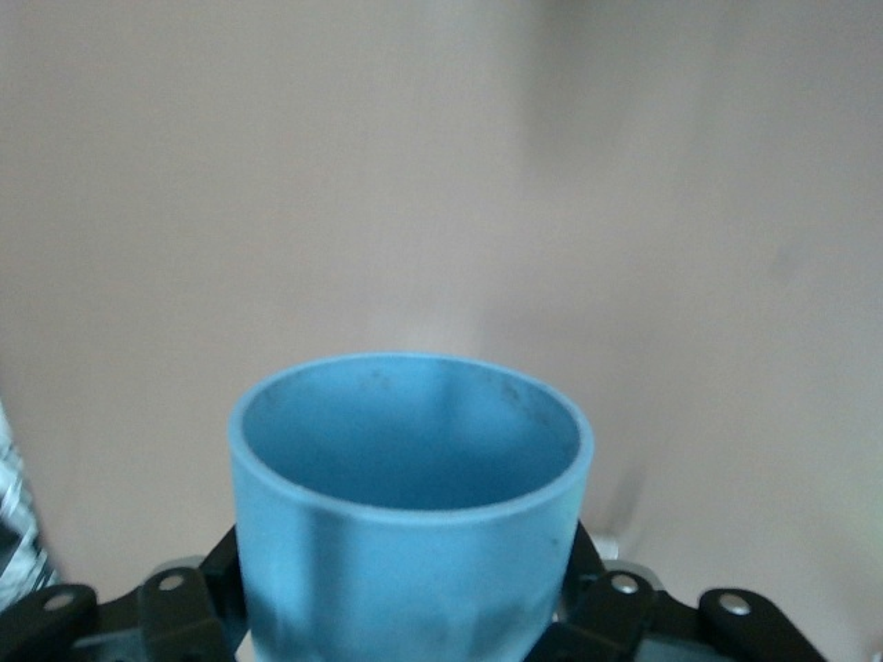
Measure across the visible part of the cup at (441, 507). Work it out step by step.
Real size ≈ 6.6 cm
Edge pixels: (236, 507), (578, 507)
Size in pixels = 578 - 236 = 342 px
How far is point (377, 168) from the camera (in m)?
0.38
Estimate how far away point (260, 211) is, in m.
0.40
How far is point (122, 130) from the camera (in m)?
0.39
